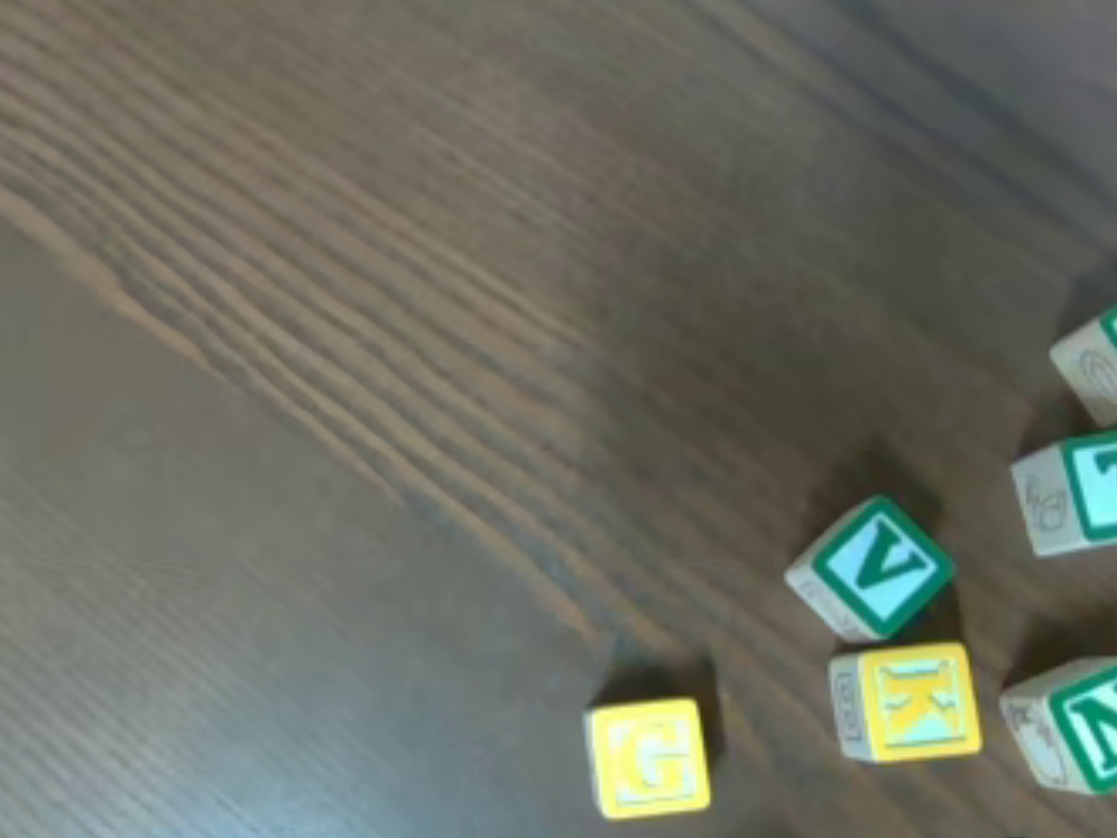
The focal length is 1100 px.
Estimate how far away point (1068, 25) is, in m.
0.362
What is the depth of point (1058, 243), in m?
0.350
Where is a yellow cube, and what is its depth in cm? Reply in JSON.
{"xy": [640, 738], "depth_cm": 30.6}
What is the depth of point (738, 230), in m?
0.359
